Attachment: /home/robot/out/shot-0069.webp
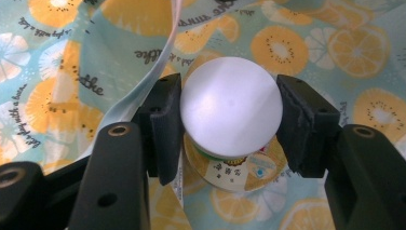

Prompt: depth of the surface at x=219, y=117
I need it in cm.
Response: Somewhere near 8.3cm.

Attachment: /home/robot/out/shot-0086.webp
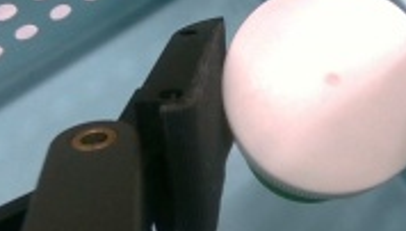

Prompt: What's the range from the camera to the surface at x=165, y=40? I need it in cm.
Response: About 21.6cm from the camera.

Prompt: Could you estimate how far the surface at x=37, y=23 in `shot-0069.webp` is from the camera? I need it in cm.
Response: 19.6cm or so.

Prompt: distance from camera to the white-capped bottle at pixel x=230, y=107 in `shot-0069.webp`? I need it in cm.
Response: Roughly 8.3cm from the viewpoint.

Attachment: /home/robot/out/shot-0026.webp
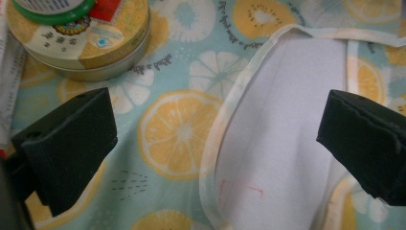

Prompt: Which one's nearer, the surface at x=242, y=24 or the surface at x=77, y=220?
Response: The surface at x=77, y=220, I think.

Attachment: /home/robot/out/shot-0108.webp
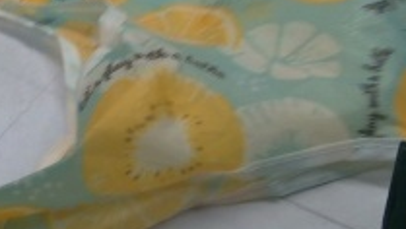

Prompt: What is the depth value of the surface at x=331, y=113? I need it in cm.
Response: 13.8cm from the camera.

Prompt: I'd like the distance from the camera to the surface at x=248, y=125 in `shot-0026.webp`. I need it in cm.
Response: The surface at x=248, y=125 in `shot-0026.webp` sits about 12.4cm away.

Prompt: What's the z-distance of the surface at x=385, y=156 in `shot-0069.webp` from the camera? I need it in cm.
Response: The depth is 5.9cm.

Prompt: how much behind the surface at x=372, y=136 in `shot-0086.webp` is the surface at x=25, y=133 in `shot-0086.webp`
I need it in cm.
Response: About 13.0cm.

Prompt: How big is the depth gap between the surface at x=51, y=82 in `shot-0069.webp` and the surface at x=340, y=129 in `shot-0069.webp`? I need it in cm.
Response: About 10.8cm further away.

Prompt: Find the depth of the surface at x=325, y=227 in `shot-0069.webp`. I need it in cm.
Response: Roughly 15.0cm.

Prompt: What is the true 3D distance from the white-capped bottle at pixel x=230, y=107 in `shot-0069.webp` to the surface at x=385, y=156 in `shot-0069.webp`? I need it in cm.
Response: That's roughly 4.7cm.

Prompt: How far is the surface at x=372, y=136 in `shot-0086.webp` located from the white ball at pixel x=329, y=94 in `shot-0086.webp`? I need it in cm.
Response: The distance is about 1.1cm.

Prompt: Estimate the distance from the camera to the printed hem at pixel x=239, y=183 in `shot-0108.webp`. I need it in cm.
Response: The depth is 13.4cm.

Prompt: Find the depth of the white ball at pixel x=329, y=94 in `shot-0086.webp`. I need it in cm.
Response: It's about 8.3cm away.

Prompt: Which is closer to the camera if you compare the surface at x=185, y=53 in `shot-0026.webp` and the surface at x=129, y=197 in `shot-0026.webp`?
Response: The surface at x=129, y=197 in `shot-0026.webp` is in front.

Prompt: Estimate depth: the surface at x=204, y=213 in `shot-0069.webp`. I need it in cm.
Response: It's about 15.6cm away.

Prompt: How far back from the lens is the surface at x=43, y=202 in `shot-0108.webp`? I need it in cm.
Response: Around 10.9cm.

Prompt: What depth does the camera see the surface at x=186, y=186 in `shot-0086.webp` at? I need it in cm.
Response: Somewhere near 8.3cm.

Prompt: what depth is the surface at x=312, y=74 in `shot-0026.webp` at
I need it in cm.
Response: I'd estimate 14.3cm.

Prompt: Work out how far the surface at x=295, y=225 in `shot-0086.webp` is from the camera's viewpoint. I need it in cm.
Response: 18.9cm.

